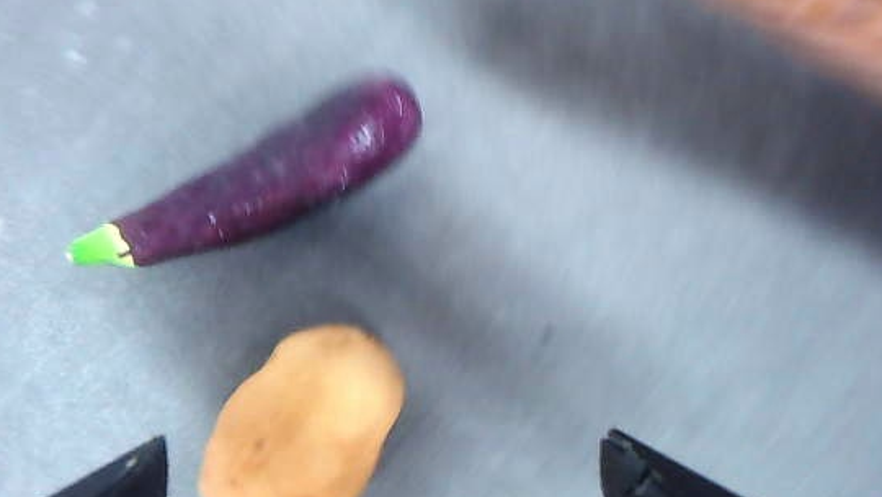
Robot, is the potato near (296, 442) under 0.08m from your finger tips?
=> no
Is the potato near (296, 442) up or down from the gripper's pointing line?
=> down
